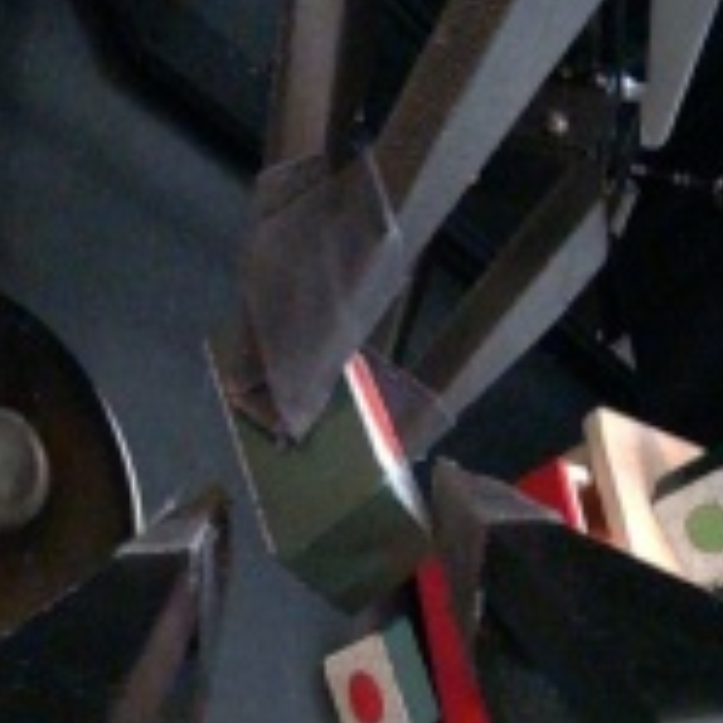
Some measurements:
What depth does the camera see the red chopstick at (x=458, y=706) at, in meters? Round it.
It's 0.36 m away.
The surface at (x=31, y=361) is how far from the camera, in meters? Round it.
Somewhere near 0.23 m.
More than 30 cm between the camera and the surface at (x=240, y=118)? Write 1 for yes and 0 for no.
1
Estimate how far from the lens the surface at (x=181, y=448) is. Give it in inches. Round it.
The camera is 13 in from the surface at (x=181, y=448).
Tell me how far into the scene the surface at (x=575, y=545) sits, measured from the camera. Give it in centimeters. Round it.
11 cm from the camera.
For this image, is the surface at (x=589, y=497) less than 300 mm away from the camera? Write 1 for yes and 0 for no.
0
